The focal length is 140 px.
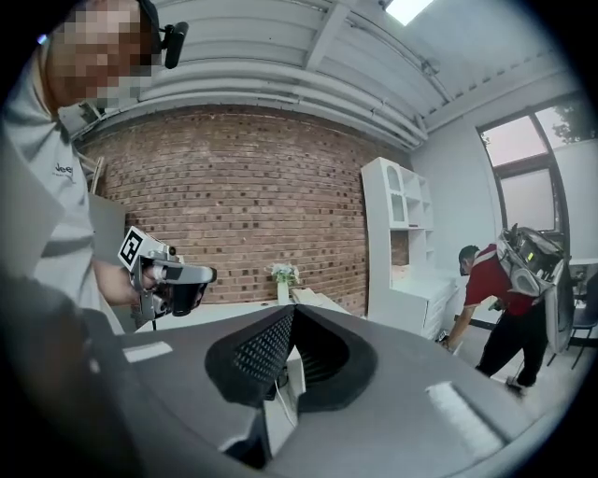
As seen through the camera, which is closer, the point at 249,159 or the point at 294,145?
the point at 249,159

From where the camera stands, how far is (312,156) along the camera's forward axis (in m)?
1.214

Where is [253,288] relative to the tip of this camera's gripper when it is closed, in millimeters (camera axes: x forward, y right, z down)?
(906, -330, 351)

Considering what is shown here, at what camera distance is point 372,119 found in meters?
1.197

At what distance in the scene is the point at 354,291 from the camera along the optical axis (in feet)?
4.237

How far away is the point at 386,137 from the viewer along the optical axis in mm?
1549

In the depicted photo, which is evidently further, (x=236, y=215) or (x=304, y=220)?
(x=304, y=220)

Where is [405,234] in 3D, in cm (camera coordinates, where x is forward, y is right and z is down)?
(153.3, 135.6, -1.7)

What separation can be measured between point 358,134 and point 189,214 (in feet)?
6.477

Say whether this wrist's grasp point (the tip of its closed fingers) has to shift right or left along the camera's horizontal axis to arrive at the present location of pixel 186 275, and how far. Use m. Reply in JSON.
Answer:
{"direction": "left", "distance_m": 0.161}

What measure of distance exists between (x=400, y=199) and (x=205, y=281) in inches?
59.27

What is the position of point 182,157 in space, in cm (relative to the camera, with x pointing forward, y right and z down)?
(86.9, -93.8, -64.4)

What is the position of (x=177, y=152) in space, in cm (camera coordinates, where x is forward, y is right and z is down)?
(85.1, -100.2, -69.4)

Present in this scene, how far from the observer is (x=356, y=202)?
1339mm

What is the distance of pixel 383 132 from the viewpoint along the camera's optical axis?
139.1cm

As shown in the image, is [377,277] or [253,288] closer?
[253,288]

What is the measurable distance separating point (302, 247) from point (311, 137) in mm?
1081

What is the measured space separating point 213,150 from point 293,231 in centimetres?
95.3

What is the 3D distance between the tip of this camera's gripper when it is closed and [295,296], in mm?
910

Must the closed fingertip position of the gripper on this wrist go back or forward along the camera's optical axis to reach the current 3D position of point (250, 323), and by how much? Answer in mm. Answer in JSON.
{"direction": "back", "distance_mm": 33}

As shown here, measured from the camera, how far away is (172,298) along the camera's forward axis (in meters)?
0.203

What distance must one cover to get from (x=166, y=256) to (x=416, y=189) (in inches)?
78.54

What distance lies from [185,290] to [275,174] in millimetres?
1077

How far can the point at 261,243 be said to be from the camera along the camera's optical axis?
3.442ft

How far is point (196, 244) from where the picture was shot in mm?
902
